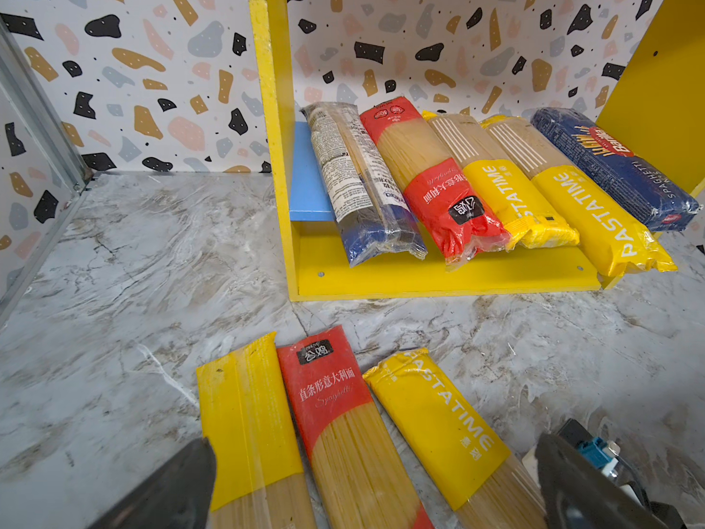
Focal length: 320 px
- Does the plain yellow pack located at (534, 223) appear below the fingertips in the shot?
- No.
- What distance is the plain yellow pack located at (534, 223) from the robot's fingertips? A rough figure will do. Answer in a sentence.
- Right now, the plain yellow pack located at (534, 223) is 29 cm from the gripper tips.
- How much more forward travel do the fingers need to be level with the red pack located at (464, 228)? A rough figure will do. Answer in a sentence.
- Ignoring sideways offset, the red pack located at (464, 228) is ahead of the fingertips along the gripper's pointing direction by 23 cm.
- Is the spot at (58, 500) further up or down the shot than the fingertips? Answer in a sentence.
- In the shot, the spot at (58, 500) appears further down.
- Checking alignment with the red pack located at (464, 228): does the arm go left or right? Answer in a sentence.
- Aligning the TCP with the red pack located at (464, 228) requires a shift to the right.
